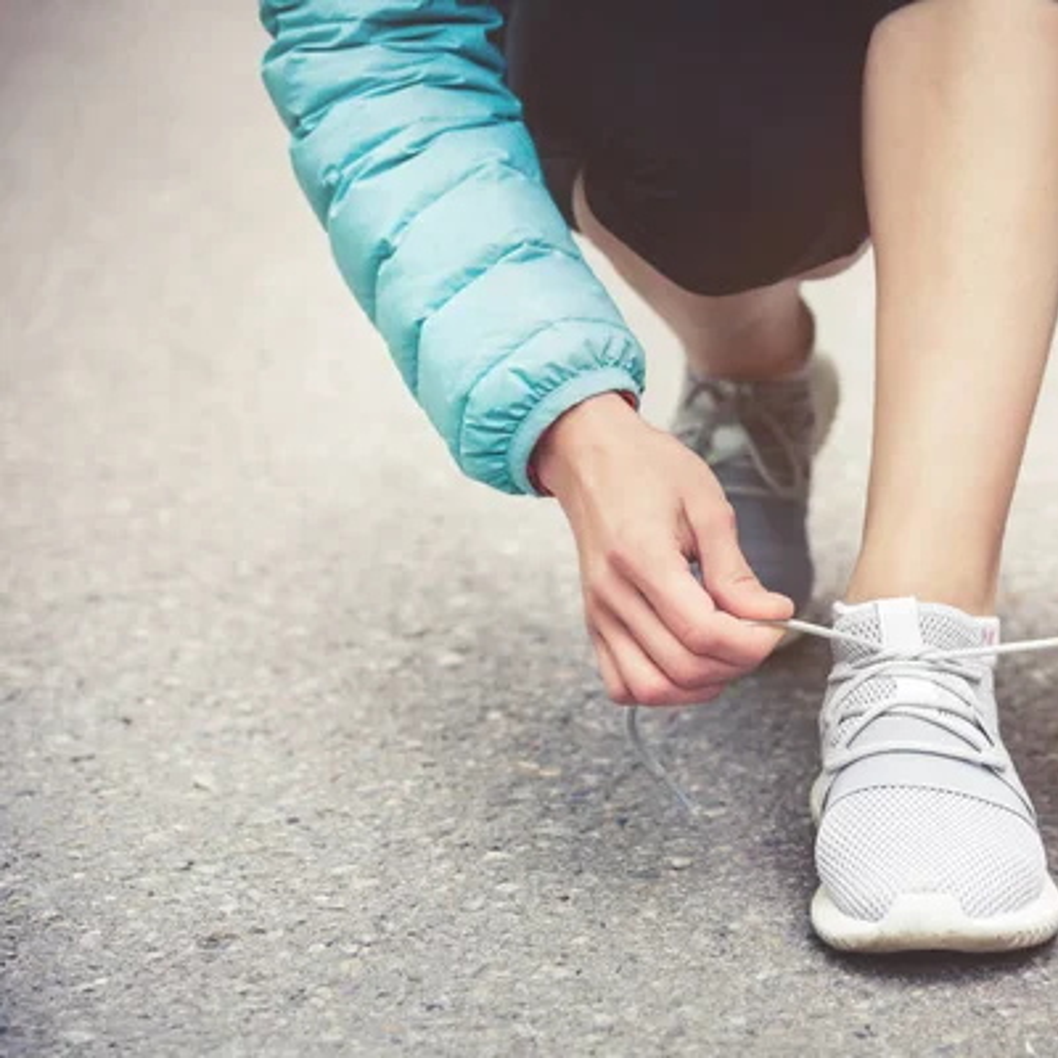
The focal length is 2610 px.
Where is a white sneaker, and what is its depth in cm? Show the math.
Pixel: (921, 794)
Endpoints: (890, 599), (948, 948)
Size in the image = √((948 − 890)² + (948 − 599)²) = 354 px
Real size ≈ 15.5 cm
Depth = focal length × real size / size in the image = 2610 × 15.5 / 354 = 114.3 cm
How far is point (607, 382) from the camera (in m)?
1.17
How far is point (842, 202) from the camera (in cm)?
137.3
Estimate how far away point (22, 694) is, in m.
1.39
